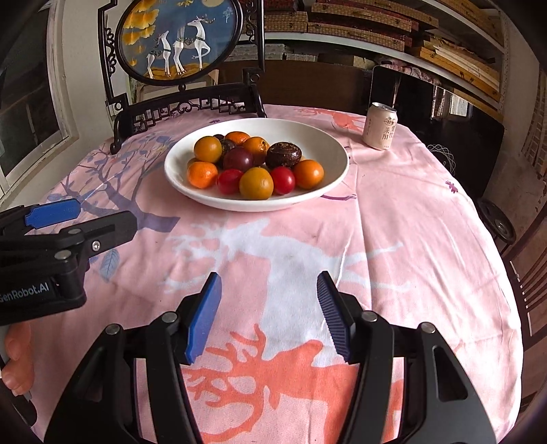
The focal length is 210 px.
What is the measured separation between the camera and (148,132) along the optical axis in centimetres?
44.2

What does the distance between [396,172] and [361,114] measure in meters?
0.875

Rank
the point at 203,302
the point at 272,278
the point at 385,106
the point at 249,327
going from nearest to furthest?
the point at 203,302
the point at 249,327
the point at 272,278
the point at 385,106

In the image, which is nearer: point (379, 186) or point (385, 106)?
point (379, 186)

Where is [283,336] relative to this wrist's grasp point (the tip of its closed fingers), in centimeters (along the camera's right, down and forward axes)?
(0.8, 4.8, 1.1)

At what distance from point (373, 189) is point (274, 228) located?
158mm

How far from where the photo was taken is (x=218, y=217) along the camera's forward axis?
22.5 cm

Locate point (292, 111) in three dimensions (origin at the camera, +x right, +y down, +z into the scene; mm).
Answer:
(60, -308, 524)

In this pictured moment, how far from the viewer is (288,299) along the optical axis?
162mm

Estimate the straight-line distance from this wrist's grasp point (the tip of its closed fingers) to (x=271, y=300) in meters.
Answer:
0.042

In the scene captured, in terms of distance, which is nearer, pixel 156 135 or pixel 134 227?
pixel 134 227

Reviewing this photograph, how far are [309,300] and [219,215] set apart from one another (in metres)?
0.130

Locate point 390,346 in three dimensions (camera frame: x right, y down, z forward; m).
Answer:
(0.042, 0.044, 0.056)

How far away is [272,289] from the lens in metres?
0.169

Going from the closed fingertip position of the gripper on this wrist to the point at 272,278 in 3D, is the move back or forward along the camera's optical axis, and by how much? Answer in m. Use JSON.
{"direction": "forward", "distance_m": 0.047}

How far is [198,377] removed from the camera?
114 millimetres

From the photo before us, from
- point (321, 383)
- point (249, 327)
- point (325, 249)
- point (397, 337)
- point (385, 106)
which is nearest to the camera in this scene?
point (397, 337)

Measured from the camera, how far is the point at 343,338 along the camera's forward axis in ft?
0.235

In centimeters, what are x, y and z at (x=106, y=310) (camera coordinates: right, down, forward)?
(-15.5, 8.2, 14.0)

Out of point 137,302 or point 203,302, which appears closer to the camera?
point 203,302

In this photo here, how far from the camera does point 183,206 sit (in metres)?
0.237

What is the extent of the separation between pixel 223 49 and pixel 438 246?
56.0 centimetres

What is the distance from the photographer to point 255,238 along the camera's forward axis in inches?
8.11

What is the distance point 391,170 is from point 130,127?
0.600 meters

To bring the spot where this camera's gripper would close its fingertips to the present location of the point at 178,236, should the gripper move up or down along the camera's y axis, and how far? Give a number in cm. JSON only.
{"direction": "up", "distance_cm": 2.3}

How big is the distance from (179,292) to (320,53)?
137.5 cm

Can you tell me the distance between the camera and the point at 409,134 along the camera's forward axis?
456 mm
